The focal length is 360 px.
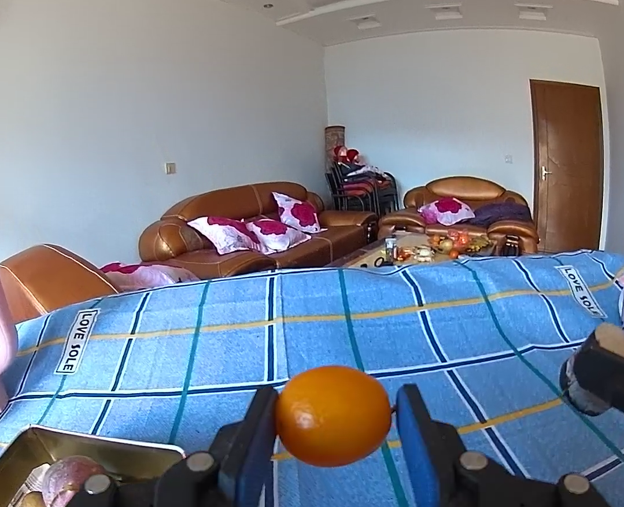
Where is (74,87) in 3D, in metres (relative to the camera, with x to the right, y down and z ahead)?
(-1.611, -1.194, 1.812)

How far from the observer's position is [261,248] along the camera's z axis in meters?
2.396

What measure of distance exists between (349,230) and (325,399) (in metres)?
3.098

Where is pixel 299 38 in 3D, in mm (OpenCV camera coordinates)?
(-197, -2736, 3880)

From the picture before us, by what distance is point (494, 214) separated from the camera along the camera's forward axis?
3069mm

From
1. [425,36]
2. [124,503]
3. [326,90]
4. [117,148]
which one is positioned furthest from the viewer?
[326,90]

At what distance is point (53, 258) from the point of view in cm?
98.4

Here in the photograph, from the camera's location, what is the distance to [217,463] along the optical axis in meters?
0.072

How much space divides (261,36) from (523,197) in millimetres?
3418

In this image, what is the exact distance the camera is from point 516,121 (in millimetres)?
3392

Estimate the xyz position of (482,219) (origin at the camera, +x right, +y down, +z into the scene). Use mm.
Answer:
(1590, -357, 3069)

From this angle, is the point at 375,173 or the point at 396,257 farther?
the point at 375,173

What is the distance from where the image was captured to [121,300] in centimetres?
38.5

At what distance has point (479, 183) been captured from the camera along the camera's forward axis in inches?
136.22

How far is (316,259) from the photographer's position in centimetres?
258.7

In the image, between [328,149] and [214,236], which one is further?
[328,149]

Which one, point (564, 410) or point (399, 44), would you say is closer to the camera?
point (564, 410)

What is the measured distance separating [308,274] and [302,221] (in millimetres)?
2656

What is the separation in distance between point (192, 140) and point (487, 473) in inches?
121.06

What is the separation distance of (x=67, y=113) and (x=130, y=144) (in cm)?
57.6

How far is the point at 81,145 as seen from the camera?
1937mm

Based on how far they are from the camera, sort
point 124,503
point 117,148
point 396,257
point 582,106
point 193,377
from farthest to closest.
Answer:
point 582,106, point 117,148, point 396,257, point 193,377, point 124,503

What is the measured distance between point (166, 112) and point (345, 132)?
254.0 centimetres
